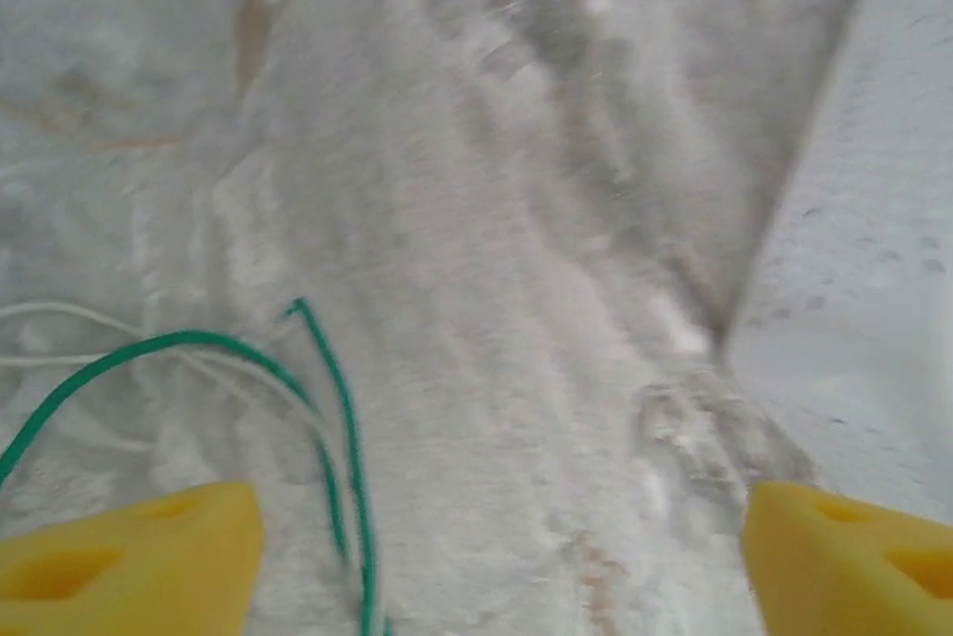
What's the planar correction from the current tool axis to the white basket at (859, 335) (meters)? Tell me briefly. Shift 0.109 m right and 0.022 m down.
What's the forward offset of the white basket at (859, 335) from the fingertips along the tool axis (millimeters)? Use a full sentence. Measured along the approach axis, the fingertips are short of the white basket at (859, 335) by 94 mm.
